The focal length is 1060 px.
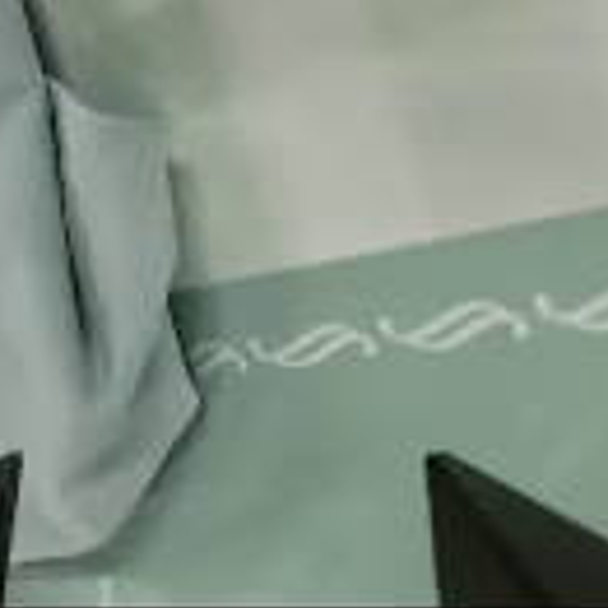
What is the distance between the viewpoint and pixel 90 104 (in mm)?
265

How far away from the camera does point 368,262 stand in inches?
9.42

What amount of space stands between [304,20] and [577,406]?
0.326 ft

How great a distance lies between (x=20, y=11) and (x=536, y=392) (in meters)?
0.155

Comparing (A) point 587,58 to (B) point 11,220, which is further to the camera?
(B) point 11,220

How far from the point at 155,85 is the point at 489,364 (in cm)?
10.2

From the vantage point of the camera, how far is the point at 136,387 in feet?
0.933

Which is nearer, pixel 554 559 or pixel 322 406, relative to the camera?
pixel 554 559

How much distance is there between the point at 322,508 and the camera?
269 mm

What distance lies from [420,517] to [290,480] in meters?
0.035

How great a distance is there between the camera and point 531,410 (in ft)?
0.759

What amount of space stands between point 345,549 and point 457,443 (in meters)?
0.047

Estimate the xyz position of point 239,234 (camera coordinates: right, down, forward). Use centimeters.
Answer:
(-1.6, -1.7, 25.5)

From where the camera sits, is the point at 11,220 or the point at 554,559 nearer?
the point at 554,559

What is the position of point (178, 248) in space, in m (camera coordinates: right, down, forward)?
(-0.032, -0.014, 0.266)

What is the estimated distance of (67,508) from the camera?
1.011ft

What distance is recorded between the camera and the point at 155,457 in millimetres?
291

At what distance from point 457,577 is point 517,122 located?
88 mm

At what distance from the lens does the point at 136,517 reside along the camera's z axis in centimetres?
30.7

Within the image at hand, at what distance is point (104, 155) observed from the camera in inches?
10.39

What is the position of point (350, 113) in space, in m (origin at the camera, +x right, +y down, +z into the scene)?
(0.010, -0.041, 0.230)
